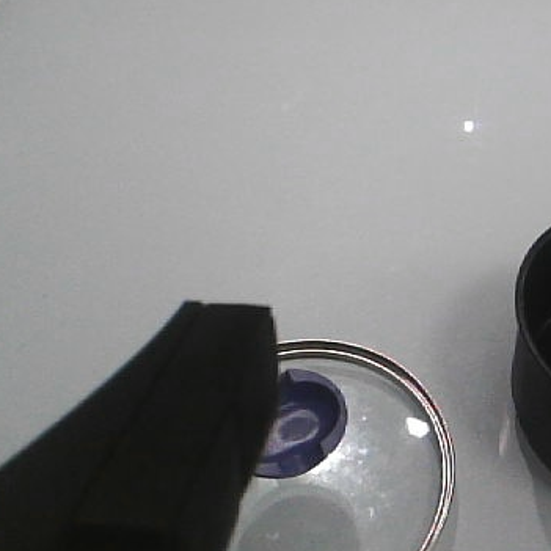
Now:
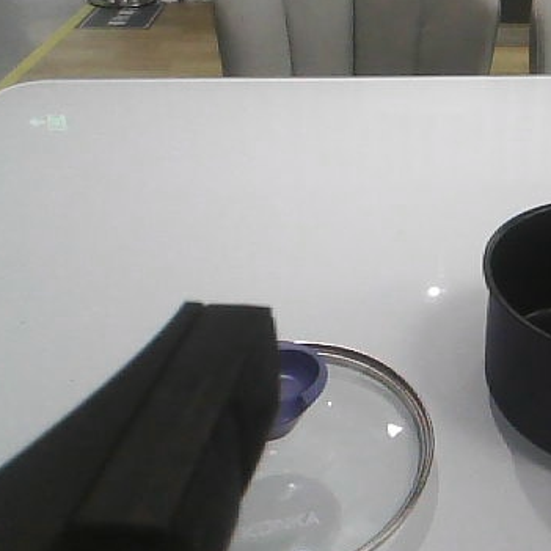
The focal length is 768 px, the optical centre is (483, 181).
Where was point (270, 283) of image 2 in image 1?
[292, 257]
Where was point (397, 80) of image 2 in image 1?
out of view
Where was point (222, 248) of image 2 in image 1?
[247, 206]
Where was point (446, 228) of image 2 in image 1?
[480, 187]
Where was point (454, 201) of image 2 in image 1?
[490, 151]
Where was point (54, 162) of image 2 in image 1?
[72, 83]
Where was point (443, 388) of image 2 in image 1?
[468, 397]
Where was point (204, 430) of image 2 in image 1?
on the gripper
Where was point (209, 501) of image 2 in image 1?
on the gripper
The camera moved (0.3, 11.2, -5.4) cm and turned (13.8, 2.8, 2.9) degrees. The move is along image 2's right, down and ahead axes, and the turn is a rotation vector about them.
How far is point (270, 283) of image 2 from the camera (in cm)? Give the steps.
Match in image 1: (292, 257)
Lens distortion: small
Without the rotation = (292, 257) rotated by (-13.8, -2.8, -2.9) degrees = (249, 466)
Parallax in y = 466 - 283 = 183 px
Pixels from centre = 466 - 181 = 285 px
Depth = (focal length · move down - pixels from centre · move ahead) / parallax = (768 · 11.2 - 285 · (-5.4)) / 183 = (8601.6 - (-1539)) / 183 = 10140.6 / 183 = 55.4 cm
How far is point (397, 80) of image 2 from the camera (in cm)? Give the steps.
Match in image 1: out of view, so can't triangulate
Depth ≈ 94.2 cm
